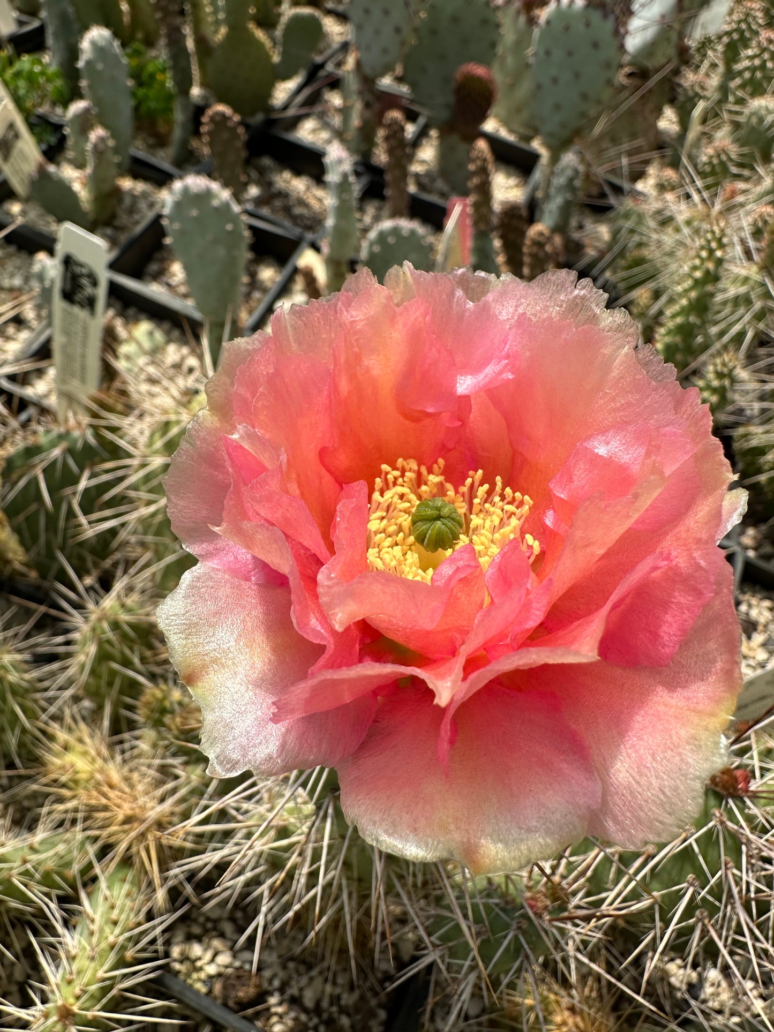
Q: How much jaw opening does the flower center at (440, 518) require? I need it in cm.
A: About 3.0 cm.
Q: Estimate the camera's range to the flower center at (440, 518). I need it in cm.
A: About 23.5 cm.
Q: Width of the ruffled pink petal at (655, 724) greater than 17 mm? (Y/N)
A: Y.
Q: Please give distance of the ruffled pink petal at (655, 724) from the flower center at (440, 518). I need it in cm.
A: About 5.6 cm.
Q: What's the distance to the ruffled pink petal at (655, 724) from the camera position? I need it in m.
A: About 0.204 m.
